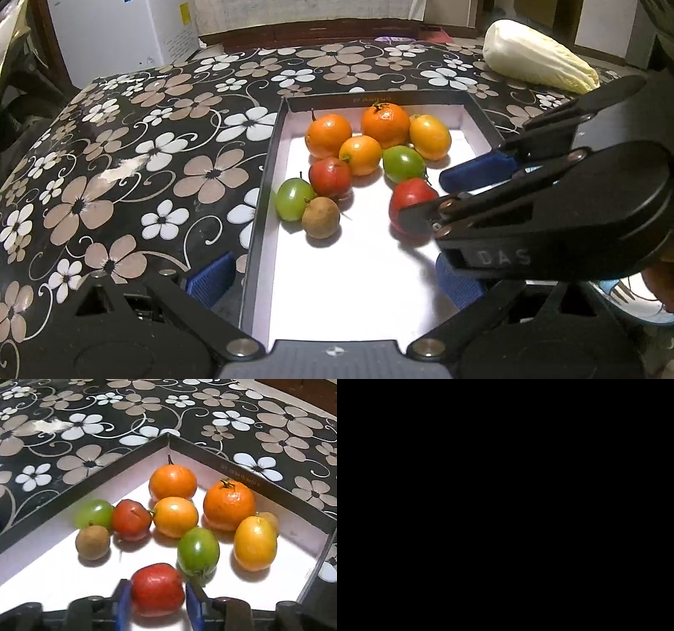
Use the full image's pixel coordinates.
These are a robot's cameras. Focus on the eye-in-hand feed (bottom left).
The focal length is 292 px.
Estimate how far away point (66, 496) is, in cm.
21.3
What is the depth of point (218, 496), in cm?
21.6
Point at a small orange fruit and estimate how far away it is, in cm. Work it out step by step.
Position in the image: (175, 516)
Edge pixels: (153, 518), (198, 518)
Span in pixels = 198 - 153 = 45 px
Actual span ≈ 3.4 cm
Depth = focal length · actual span / span in pixels = 292 · 3.4 / 45 = 22.1 cm
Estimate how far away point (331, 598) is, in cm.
19.2
